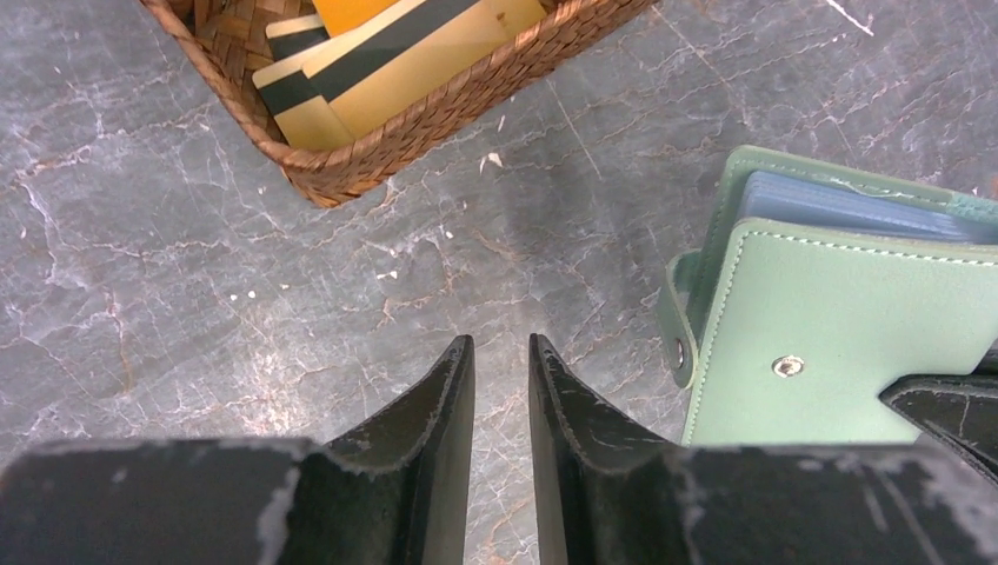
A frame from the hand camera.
### How big is the gap between the gripper tips and the sage-green card holder seen at x=809, y=312, in centimetres? A rough figure will do. Just the number.
9

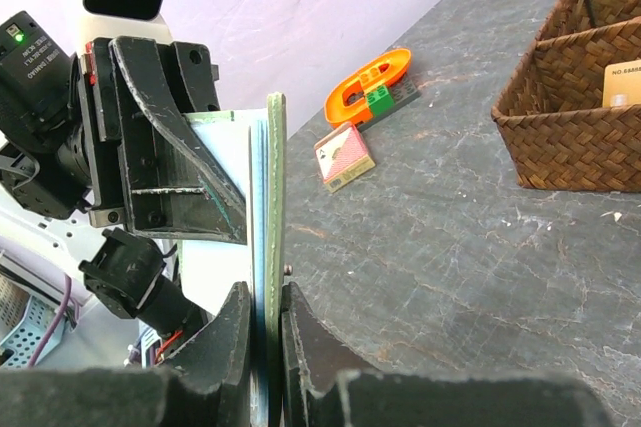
### How big is the gap between the gripper tips and the brown wicker divided basket seen at x=582, y=145, in centimetres? A rough figure will do. Just the number.
28

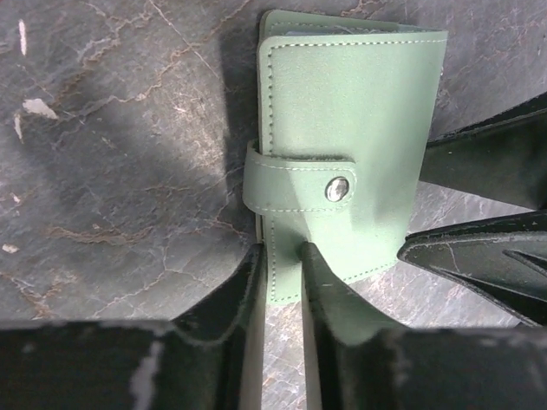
### How big is the gap between the gripper tips and the sage-green card holder seen at x=350, y=69, in centimetres? A rough figure will do. Just the number.
7

